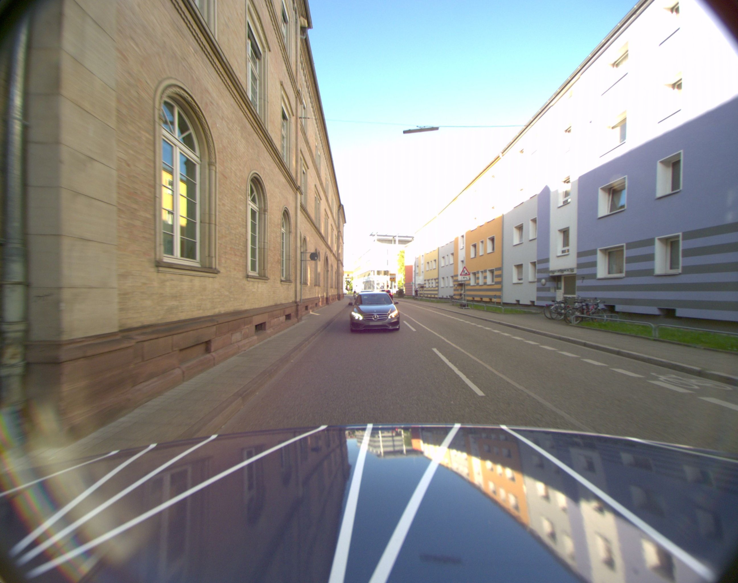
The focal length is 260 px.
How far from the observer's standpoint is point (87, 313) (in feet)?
8.59

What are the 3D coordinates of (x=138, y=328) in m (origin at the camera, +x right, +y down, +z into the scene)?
(-2.98, 0.43, 3.33)

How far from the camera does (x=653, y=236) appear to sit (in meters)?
9.41

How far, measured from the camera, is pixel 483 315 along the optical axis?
15.8 meters

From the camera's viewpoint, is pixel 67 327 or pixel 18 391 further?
pixel 67 327

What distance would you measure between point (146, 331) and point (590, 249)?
16092 mm

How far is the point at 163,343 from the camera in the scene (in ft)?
11.9

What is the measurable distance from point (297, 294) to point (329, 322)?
2196 millimetres

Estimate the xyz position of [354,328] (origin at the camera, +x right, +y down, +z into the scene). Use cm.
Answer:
(-55, 120, 914)

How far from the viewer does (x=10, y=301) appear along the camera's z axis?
2242 mm

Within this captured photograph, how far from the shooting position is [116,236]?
119 inches

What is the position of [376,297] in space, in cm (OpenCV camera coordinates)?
(26, 15, 1137)

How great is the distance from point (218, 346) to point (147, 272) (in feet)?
6.75

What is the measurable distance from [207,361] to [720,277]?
1360cm

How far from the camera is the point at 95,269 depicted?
270cm

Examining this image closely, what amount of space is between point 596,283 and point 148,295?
51.4ft

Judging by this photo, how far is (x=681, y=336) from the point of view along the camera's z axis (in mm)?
7425

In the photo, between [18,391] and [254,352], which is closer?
[18,391]

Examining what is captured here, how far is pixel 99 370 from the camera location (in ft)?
8.71

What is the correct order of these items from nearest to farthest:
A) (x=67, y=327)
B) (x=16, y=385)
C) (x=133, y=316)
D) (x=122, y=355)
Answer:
(x=16, y=385), (x=67, y=327), (x=122, y=355), (x=133, y=316)

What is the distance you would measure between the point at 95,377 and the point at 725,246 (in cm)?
1406

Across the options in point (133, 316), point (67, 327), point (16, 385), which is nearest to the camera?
point (16, 385)

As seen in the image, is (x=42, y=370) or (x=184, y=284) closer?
(x=42, y=370)
